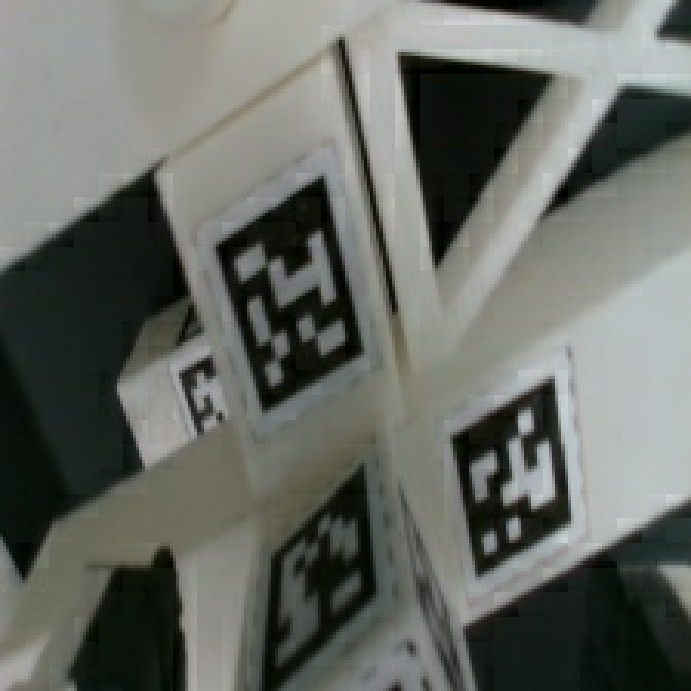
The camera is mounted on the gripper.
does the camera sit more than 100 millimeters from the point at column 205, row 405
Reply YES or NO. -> YES
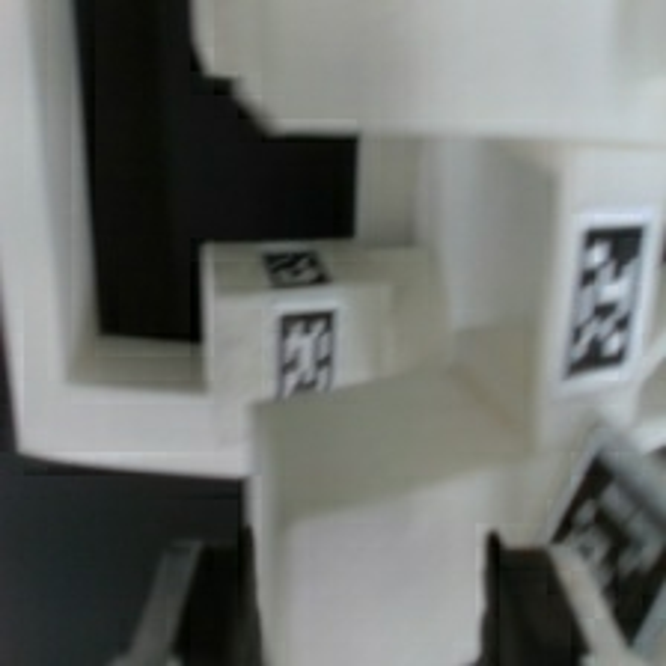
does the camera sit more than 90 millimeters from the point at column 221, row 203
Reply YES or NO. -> YES
